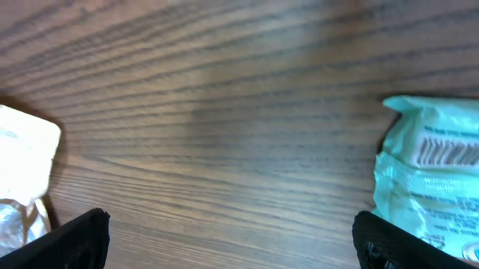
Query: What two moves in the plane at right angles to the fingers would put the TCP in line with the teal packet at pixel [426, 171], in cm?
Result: Right by 8.1 cm, up by 1.4 cm.
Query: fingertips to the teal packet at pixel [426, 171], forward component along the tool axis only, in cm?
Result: 1.5 cm.
